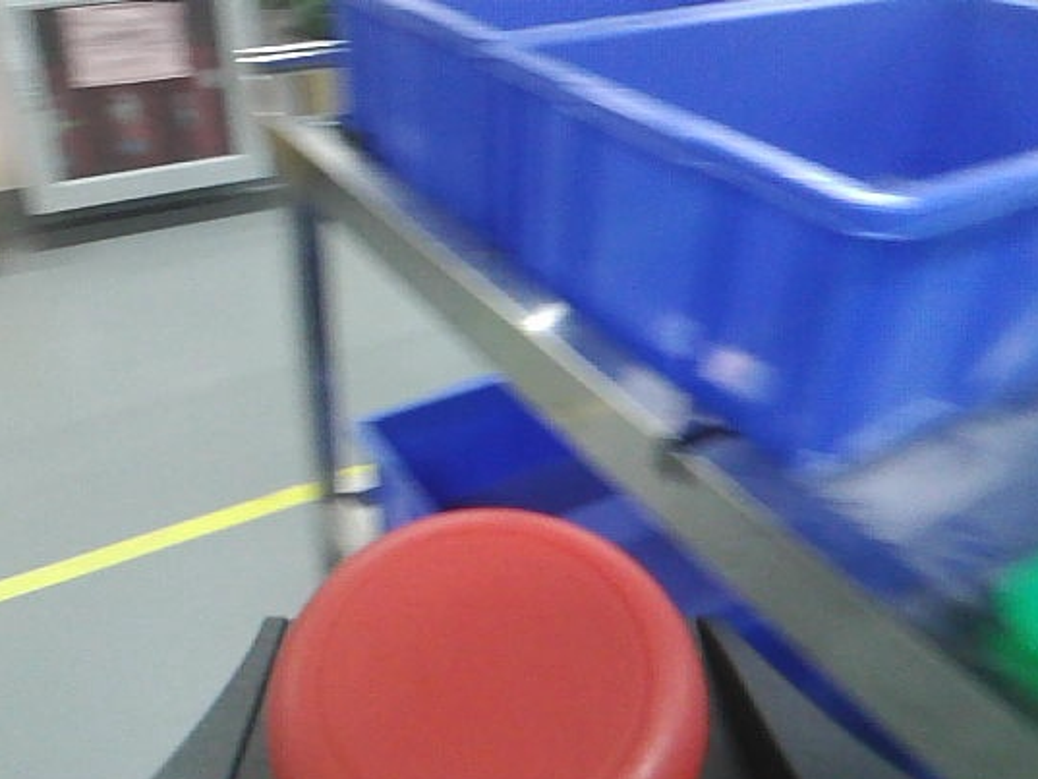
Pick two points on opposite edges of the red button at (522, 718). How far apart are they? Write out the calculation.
Actual size ≈ 4.0 cm
Endpoints: (267, 718), (708, 718)
Size in pixels = 708 - 267 = 441 px
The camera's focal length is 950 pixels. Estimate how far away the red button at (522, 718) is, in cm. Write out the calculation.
Depth = focal length * actual size / size in pixels = 950 * 4.0 / 441 = 8.6 cm
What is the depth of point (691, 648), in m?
0.093
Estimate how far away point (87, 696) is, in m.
1.490
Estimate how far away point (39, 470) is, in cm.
197.0
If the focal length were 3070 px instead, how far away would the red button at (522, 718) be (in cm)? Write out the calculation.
Depth = focal length * actual size / size in pixels = 3070 * 4.0 / 441 = 27.8 cm
